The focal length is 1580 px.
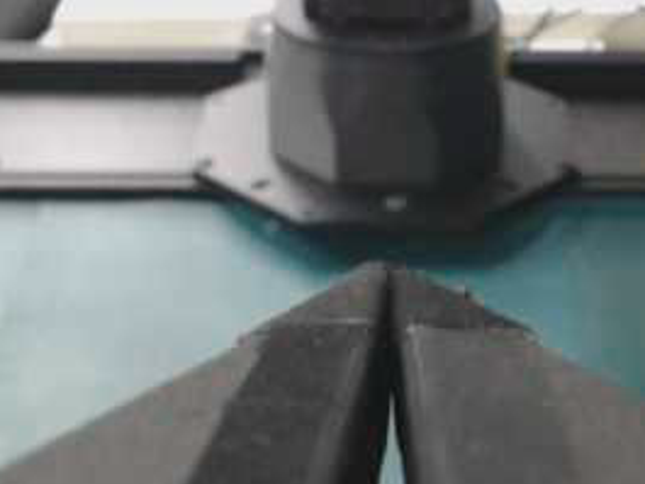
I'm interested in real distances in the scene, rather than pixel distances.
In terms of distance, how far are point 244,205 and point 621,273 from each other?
195 millimetres

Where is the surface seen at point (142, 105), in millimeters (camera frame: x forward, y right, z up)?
(945, -107, 81)

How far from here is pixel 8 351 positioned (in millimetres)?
712

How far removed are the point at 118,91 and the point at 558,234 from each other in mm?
309

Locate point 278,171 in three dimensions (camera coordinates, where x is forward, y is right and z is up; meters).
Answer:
(0.817, -0.022, 0.036)

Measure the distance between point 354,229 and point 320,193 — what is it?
3.1 centimetres

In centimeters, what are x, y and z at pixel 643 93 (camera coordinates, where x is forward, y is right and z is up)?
(94.1, 19.2, 8.9)

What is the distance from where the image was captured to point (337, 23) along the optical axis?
79.6 cm

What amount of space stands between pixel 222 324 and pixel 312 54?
14.8 centimetres

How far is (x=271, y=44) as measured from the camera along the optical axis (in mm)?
817

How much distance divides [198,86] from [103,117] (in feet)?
0.218

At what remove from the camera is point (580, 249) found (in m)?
0.780

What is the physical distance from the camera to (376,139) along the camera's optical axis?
2.597 feet

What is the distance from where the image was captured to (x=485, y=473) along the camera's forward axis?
91 millimetres

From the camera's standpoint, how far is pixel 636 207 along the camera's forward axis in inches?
32.11

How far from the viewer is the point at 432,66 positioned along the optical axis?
0.775 meters

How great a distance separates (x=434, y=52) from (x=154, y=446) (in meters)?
0.686

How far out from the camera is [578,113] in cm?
91.8
